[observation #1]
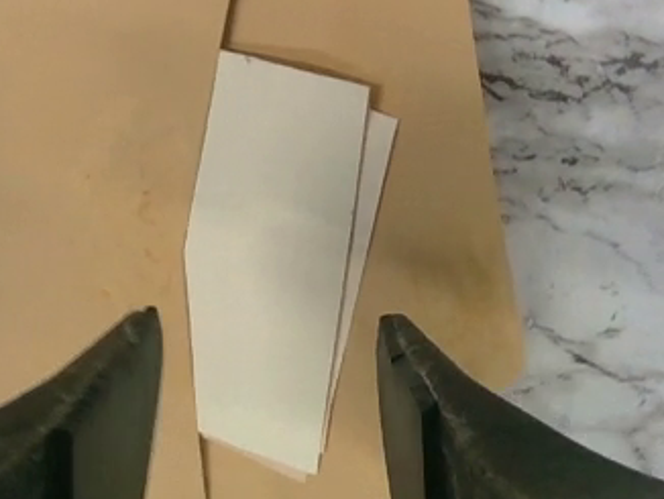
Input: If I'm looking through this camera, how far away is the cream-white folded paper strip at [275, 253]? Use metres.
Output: 0.197 m
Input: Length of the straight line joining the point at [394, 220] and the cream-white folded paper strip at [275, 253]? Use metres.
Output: 0.031 m
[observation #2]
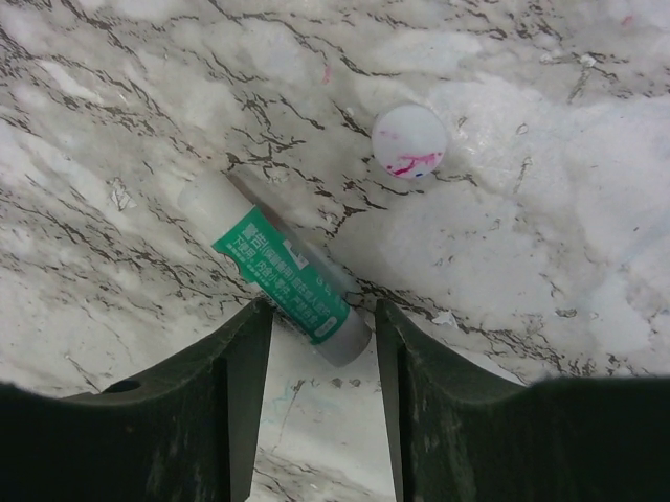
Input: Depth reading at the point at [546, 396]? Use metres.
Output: 0.033 m
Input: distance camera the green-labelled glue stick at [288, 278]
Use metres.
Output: 0.134 m
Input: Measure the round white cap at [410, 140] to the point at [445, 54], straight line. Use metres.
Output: 0.032 m
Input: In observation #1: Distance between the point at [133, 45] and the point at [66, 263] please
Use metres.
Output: 0.066 m
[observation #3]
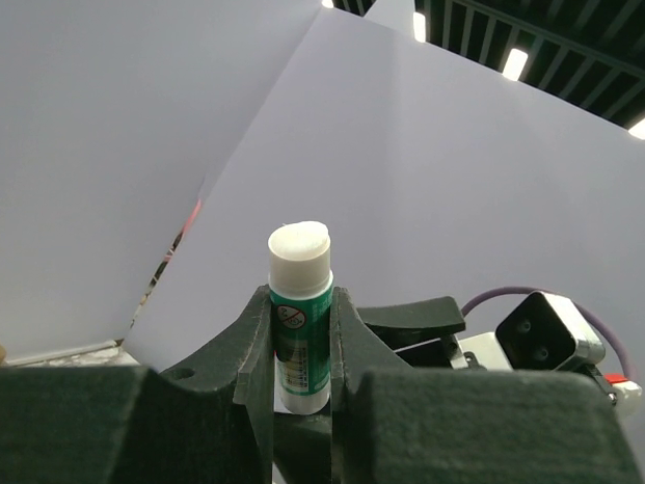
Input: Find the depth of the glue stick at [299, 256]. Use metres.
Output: 0.113 m
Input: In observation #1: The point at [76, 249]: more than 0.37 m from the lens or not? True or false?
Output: False
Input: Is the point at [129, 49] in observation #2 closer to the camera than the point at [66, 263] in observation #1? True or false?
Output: True
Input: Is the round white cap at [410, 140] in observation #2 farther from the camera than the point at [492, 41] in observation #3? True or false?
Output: False
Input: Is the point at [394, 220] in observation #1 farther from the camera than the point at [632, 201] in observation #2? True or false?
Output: True
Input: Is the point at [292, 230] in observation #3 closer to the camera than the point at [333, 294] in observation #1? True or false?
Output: True
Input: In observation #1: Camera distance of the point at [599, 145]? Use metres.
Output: 0.168 m
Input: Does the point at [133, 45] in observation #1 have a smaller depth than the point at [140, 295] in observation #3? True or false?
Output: True
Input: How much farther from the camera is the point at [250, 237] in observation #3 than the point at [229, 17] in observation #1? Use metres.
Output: 0.754 m
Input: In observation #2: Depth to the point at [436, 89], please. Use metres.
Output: 0.123 m
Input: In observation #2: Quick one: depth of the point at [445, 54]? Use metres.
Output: 0.119 m
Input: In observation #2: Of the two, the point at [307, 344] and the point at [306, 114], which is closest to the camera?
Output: The point at [306, 114]
